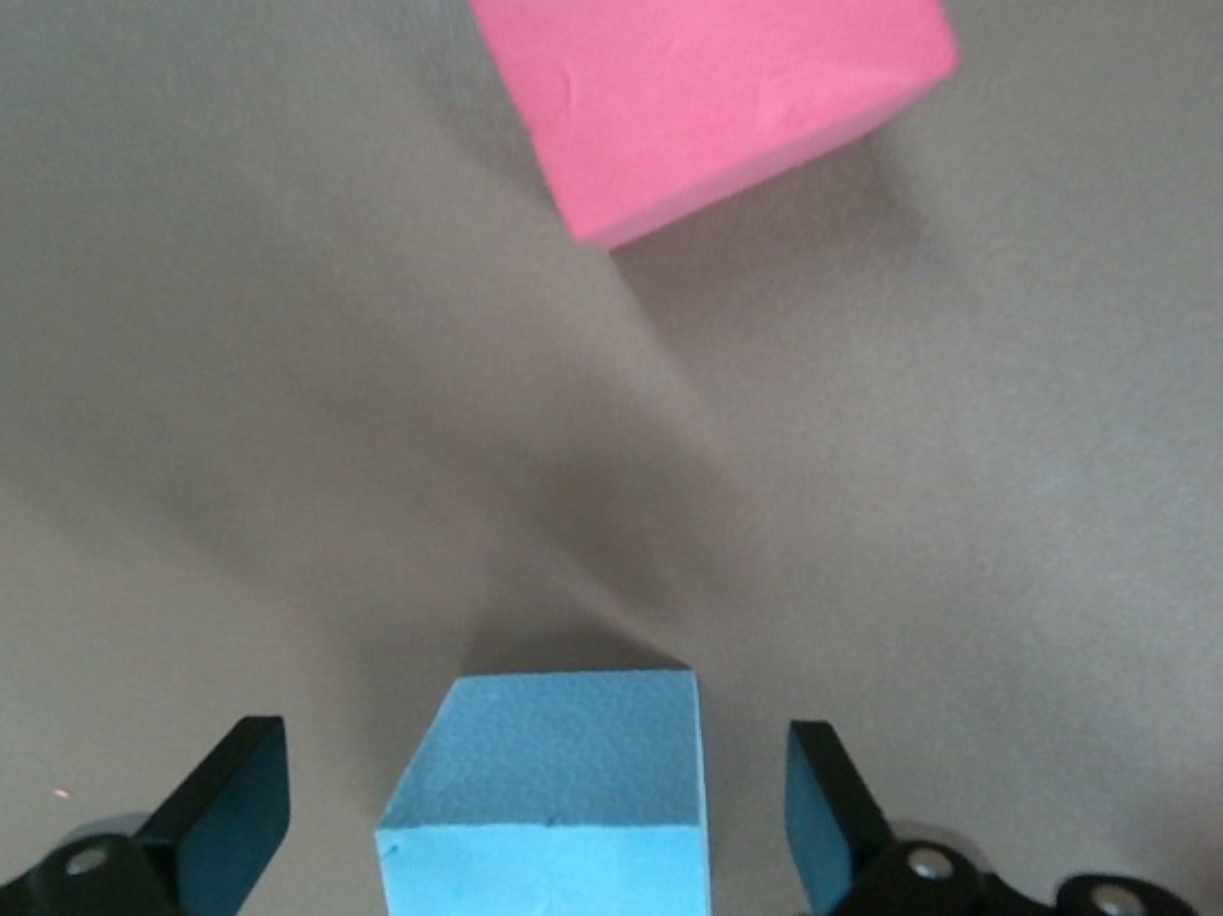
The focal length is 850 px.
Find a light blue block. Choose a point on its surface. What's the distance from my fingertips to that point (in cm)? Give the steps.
Where the fingertips would meet: at (536, 768), depth ≈ 16.4 cm
Light blue block: at (551, 822), depth ≈ 15.2 cm
Forward = object depth − fingertip depth = 15.2 − 16.4 = -1.2 cm
Right of the fingertips ≈ 0.3 cm
Down from the fingertips ≈ 0.5 cm
Total distance = √(forward² + right² + down²) = √((-1.2)² + 0.3² + 0.5²) = 1.3 cm
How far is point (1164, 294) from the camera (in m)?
0.18
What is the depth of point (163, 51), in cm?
18.7
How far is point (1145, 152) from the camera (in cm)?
17.0
